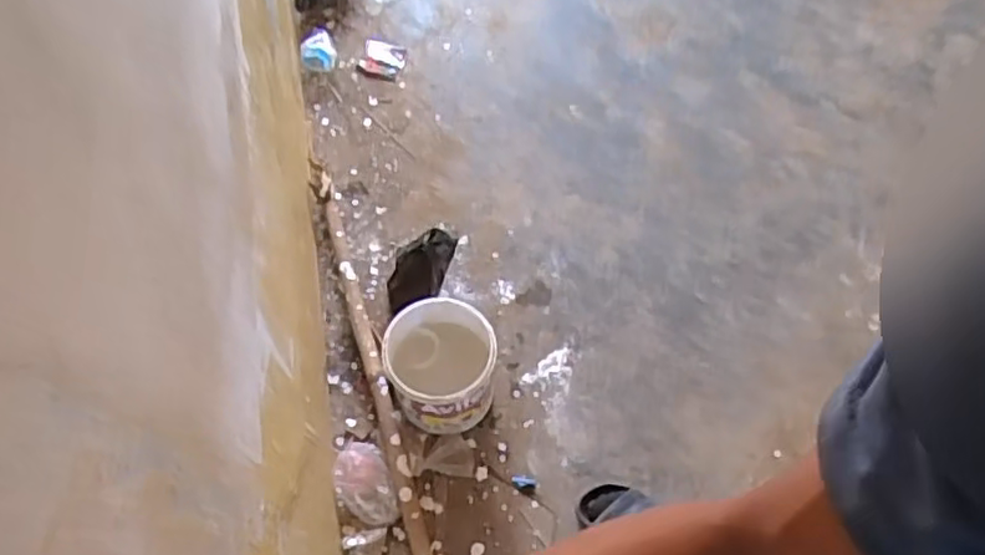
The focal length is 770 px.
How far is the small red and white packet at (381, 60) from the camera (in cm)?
173.3
